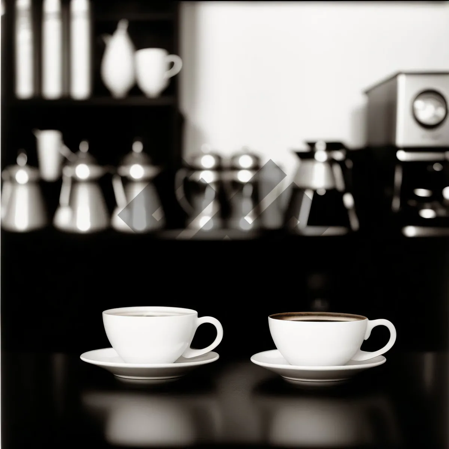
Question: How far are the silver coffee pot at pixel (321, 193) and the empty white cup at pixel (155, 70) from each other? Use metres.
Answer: around 0.4 m

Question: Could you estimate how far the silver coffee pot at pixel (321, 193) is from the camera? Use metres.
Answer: around 1.8 m

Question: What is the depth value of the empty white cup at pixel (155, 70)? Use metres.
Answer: around 1.8 m

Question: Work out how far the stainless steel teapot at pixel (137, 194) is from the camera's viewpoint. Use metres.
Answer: around 1.8 m

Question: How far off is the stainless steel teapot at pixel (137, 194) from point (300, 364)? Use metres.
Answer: around 0.7 m

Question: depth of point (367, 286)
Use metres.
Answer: around 2.0 m

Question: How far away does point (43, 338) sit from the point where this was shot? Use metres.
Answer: around 2.0 m

